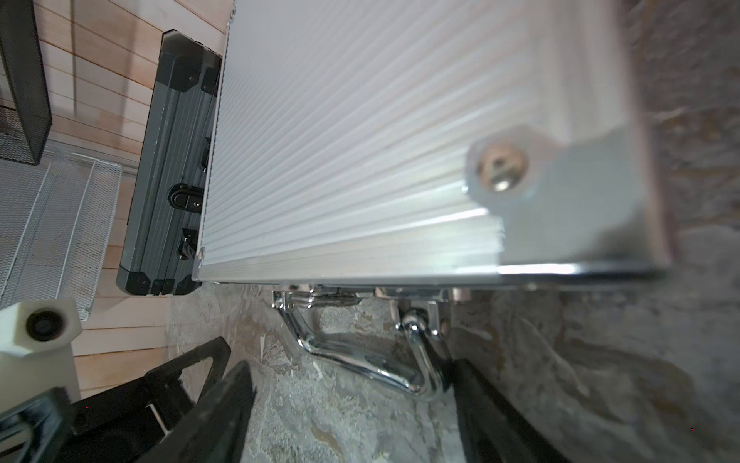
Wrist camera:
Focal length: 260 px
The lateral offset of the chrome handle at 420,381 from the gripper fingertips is 2.6 cm to the right.
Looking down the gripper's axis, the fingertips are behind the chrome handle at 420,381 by 0.6 cm.
